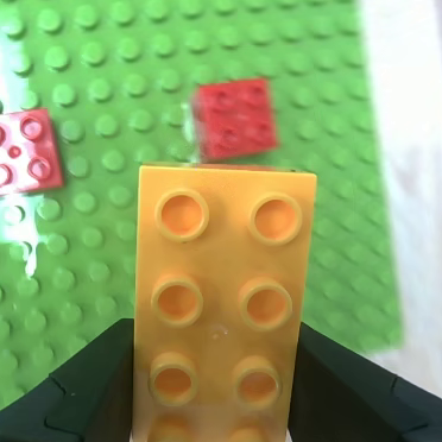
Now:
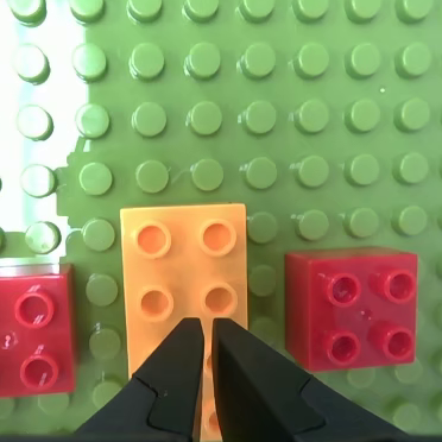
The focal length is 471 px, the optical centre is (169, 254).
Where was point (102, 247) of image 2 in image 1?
[68, 101]
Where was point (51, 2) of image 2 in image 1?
out of view
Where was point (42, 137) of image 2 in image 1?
[20, 33]
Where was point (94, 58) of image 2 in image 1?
out of view
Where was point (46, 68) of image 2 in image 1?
out of view
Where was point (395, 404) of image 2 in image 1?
hidden
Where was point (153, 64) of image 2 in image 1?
out of view
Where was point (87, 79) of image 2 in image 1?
out of view
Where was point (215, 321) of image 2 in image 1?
on the gripper
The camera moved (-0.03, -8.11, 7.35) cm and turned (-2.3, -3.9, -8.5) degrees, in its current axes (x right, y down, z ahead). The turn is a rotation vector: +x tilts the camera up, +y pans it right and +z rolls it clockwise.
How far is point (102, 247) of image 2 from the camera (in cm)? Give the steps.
Match in image 1: (68, 101)
Lens distortion: small
Corrected for the turn = (68, 101) rotated by (2.3, 3.9, 8.5) degrees = (125, 71)
Parallax in y = 71 - 247 = -176 px
Pixels from centre = 71 - 254 = -183 px
Depth = (focal length * move down - pixels from centre * move ahead) / parallax = (471 * (-8.11) - (-183) * 7.35) / (-176) = (-3819.81 - (-1345.05)) / (-176) = -2474.76 / (-176) = 14.1 cm
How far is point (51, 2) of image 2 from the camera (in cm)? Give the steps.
Match in image 1: out of view, so can't triangulate
Depth: about 13.0 cm
